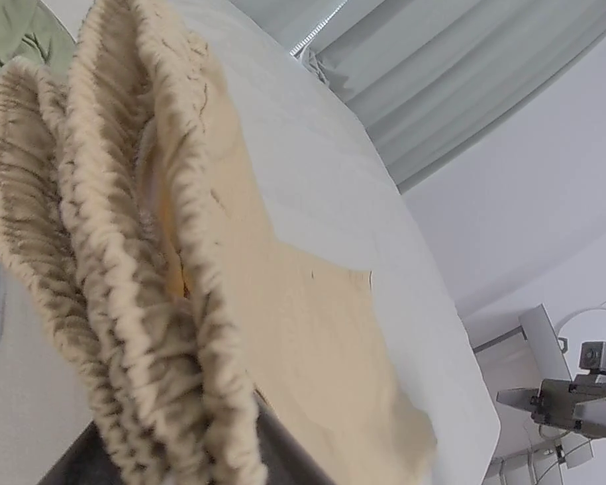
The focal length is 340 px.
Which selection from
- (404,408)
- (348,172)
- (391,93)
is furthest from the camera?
(391,93)

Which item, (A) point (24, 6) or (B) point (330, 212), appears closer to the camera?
(A) point (24, 6)

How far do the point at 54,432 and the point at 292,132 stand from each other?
577 mm

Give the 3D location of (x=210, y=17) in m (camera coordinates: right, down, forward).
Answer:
(-0.170, -0.483, 0.629)

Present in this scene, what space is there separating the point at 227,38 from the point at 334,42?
0.882 m

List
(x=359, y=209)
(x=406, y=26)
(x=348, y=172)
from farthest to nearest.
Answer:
(x=406, y=26) → (x=348, y=172) → (x=359, y=209)

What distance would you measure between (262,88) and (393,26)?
3.347ft

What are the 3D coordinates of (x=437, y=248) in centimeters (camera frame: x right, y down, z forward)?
(83.9, 4.8, 220.8)

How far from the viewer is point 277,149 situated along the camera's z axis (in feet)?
1.630

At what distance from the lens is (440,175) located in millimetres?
2243

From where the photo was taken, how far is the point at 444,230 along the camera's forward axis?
2197 millimetres

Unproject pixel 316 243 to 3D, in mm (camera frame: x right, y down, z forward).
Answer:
(16, 1, 437)

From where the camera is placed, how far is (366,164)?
1097 millimetres

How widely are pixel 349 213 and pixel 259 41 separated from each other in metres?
0.622

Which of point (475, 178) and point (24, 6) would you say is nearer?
point (24, 6)

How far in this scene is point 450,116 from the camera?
1902 mm

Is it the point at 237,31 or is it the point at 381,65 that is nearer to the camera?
the point at 237,31

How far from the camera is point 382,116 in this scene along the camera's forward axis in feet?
5.900

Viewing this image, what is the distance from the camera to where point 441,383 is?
63.7 cm

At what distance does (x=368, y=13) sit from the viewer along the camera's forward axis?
1.249m

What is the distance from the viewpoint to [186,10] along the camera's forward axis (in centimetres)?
53.1

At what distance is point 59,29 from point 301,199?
354mm

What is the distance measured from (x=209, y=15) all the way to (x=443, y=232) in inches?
76.08
